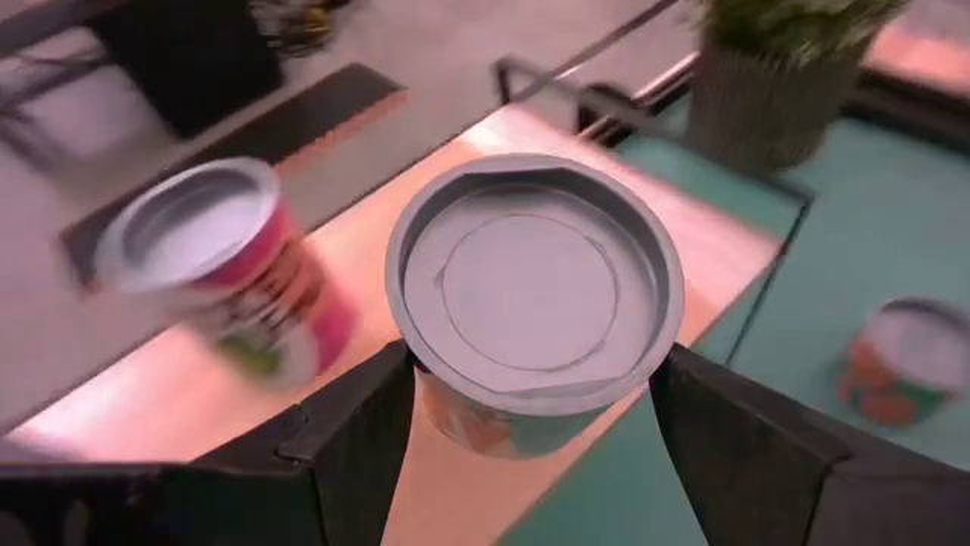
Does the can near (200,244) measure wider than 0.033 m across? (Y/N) Y
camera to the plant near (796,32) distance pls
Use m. 0.350
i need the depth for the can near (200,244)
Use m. 0.180
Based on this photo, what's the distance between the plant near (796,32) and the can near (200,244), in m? 0.404
